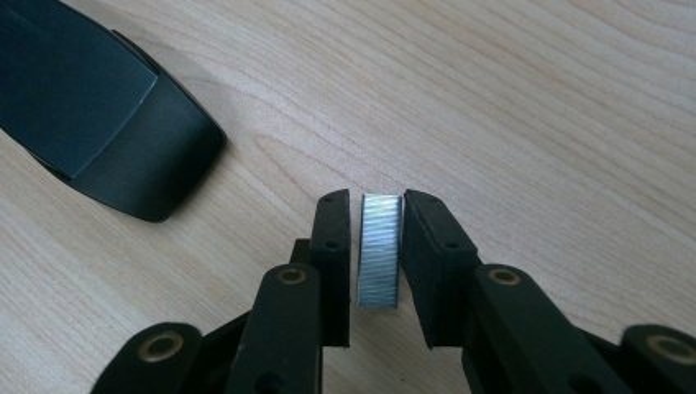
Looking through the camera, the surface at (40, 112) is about 4.6 inches away.
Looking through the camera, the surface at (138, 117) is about 4.6 inches away.
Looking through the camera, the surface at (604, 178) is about 4.8 inches away.
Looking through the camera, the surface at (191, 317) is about 4.7 inches away.
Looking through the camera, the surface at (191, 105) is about 4.6 inches away.
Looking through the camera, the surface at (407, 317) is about 4.5 inches away.
